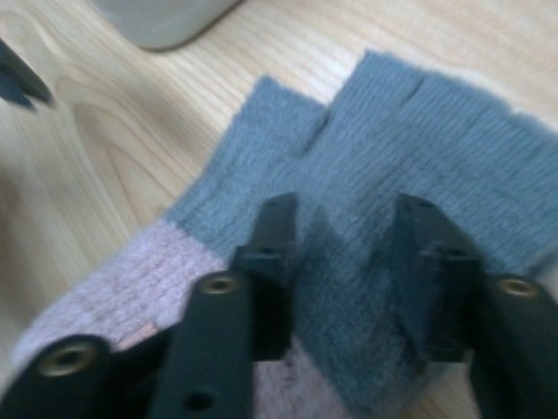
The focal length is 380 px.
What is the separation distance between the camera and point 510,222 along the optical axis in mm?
89

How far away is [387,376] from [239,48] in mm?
164

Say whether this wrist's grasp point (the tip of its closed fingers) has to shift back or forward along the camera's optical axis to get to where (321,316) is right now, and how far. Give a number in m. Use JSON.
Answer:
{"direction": "back", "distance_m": 0.019}

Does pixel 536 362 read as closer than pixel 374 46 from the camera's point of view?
Yes

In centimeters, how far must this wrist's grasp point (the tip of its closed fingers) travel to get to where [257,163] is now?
3.3

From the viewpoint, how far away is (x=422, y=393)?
0.090 meters

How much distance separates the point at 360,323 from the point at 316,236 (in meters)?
0.025

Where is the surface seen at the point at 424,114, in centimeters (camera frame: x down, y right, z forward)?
(-2.9, 4.4, 11.1)

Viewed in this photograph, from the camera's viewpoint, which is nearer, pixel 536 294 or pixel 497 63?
pixel 536 294

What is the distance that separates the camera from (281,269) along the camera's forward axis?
72mm

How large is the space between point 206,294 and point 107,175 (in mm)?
133

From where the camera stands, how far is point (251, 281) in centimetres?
7.1

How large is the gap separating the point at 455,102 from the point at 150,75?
0.499ft

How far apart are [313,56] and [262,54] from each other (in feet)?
0.084

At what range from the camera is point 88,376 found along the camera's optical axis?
54 mm

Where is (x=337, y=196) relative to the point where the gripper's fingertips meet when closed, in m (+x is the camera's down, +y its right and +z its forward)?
(-0.010, -0.001, -0.008)

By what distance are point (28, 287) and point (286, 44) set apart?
15.6 centimetres

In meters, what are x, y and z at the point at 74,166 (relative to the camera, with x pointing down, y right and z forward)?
(-0.020, -0.097, 0.187)

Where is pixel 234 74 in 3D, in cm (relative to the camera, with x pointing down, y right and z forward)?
(-6.5, -2.1, 18.3)

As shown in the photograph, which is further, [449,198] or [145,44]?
[145,44]

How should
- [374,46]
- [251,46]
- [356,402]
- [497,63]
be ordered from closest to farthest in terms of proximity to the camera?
[356,402]
[497,63]
[374,46]
[251,46]

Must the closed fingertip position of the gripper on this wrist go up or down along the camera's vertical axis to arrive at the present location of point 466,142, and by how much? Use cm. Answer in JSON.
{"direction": "up", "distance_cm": 2.5}

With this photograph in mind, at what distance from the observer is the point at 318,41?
0.177m

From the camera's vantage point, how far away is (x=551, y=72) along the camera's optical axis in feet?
0.449

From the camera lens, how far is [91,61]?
217 mm

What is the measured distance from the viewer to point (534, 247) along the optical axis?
0.084m

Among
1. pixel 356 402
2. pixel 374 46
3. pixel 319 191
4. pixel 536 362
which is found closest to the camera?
pixel 536 362
